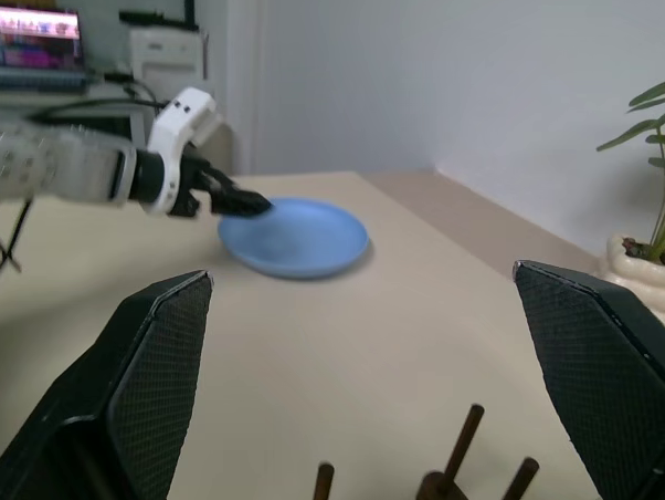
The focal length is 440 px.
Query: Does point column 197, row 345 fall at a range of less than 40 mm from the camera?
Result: No.
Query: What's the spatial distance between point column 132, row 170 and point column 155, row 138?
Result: ~41 mm.
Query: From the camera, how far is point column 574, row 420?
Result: ~78 mm.
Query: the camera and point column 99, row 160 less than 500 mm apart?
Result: Yes.
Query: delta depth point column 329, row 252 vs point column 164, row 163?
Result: ~165 mm.
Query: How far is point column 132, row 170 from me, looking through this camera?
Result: ~359 mm.
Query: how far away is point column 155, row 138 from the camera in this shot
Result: ~381 mm.
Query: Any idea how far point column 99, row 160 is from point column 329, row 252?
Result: ~284 mm.
